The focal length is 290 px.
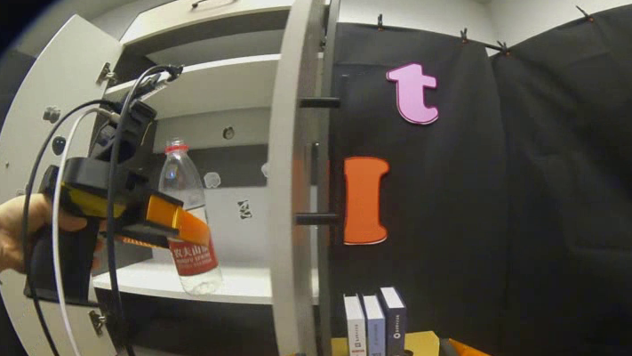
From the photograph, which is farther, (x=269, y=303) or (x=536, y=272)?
(x=536, y=272)

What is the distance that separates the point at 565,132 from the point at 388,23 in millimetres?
891

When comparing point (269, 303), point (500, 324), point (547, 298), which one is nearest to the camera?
point (269, 303)

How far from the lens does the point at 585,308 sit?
478 millimetres

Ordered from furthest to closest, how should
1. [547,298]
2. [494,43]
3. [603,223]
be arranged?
[494,43] > [547,298] > [603,223]

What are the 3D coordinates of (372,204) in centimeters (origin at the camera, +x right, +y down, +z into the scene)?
(17.8, 9.2, 87.4)

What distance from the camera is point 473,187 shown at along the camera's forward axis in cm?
88.9

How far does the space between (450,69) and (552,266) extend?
3.031 feet

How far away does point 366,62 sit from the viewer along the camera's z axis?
0.981 meters

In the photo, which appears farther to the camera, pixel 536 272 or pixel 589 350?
pixel 536 272

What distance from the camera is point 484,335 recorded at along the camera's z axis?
0.781 meters

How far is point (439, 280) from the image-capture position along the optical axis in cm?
82.8

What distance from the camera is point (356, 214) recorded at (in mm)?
866

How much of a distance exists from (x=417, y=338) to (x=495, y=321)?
0.371 meters

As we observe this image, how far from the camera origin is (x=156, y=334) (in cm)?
55.2

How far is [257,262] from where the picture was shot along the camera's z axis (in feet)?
2.380

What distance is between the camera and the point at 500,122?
939mm

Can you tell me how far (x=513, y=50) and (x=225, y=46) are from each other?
1139mm

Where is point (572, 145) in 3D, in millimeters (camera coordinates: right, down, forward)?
(831, -183, 660)

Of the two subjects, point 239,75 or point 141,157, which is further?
point 141,157

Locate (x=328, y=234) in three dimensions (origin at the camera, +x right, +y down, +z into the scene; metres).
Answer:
(0.018, 0.093, 0.407)

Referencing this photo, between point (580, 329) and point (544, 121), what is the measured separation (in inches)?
33.10

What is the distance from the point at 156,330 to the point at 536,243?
123.4 cm
